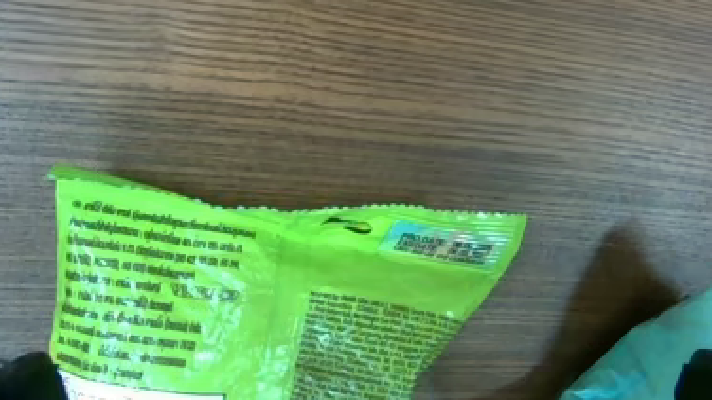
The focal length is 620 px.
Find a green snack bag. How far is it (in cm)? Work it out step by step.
Position in the image: (256, 321)
Opposite edges: (53, 335), (449, 340)
Size in pixels = sqrt((449 - 53)^2 + (340 - 335)^2) = 396 px
Physical size: about 11.7 cm
Depth = focal length * physical size / size in pixels = 620 * 11.7 / 396 = 18.3 cm
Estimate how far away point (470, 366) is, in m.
0.232
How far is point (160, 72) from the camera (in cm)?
19.8
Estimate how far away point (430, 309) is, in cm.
19.1
